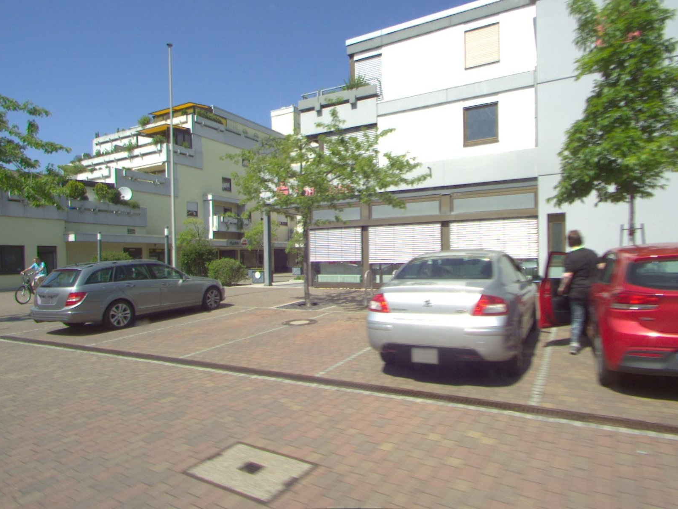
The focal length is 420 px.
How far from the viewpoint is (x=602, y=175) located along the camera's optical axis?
8.07m

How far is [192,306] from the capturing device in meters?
11.1

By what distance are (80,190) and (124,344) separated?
77.5 ft

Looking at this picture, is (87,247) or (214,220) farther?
(214,220)

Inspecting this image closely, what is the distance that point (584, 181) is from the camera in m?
8.18

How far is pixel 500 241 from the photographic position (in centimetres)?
1340

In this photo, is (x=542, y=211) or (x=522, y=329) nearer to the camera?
(x=522, y=329)

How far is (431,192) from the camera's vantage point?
1471 cm

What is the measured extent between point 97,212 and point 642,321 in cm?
3097

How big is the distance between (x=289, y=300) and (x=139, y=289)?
4720 millimetres

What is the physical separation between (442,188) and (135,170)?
31.3 m

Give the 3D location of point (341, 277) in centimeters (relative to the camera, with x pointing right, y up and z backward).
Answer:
(12, -89, -1676)

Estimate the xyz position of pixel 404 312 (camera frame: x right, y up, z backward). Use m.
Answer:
(0.74, -0.63, -4.68)

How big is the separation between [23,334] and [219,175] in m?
32.0

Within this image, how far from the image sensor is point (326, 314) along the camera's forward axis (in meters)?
10.1

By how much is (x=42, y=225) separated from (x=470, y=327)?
2764cm

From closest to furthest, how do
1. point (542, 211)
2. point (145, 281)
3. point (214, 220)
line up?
1. point (145, 281)
2. point (542, 211)
3. point (214, 220)

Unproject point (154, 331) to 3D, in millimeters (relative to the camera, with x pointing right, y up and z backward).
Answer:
(-3879, -1549, -8863)

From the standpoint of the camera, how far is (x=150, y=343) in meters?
7.60

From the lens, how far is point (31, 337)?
8876 millimetres

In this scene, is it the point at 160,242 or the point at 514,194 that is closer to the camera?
the point at 514,194

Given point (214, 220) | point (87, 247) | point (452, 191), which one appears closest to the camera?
point (452, 191)

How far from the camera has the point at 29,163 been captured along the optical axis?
36.3ft
